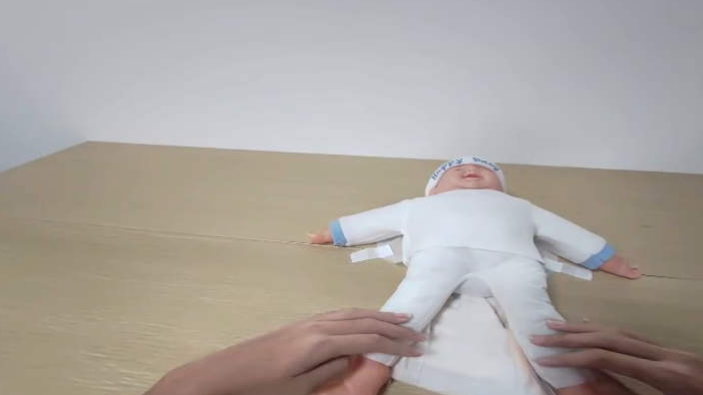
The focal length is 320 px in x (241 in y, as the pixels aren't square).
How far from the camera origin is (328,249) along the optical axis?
466 millimetres

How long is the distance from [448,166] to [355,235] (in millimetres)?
198

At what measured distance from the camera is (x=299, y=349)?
234 millimetres

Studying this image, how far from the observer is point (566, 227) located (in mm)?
387

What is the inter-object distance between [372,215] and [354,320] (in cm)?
22.3

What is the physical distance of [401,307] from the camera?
303 mm

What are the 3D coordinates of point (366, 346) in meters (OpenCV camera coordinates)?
(0.011, 0.165, 0.242)

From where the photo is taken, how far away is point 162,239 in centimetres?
55.3

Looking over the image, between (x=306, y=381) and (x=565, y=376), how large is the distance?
0.224 m

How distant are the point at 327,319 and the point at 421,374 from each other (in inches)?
4.52

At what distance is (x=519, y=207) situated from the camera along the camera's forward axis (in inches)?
15.78

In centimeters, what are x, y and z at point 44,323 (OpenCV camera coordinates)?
(-39.2, 21.7, 42.3)

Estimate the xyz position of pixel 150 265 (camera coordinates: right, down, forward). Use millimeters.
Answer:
(-298, 137, 495)

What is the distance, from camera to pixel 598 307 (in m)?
0.338

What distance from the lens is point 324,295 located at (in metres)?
0.390

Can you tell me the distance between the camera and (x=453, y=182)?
0.457 m
